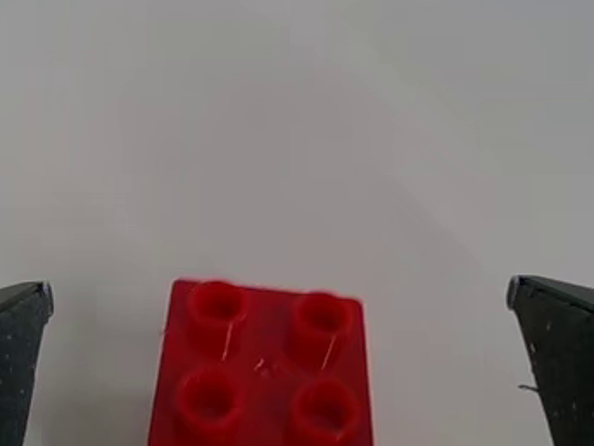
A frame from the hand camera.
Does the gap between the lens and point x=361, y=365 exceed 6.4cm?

Yes

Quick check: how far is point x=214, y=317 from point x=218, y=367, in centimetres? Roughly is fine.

~1cm

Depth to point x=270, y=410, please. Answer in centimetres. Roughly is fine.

That's 10cm.

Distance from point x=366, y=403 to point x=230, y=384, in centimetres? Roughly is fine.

I'd say 2cm.

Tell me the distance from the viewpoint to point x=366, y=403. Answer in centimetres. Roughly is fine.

It's about 10cm away.

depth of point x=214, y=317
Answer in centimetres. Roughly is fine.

Roughly 11cm.

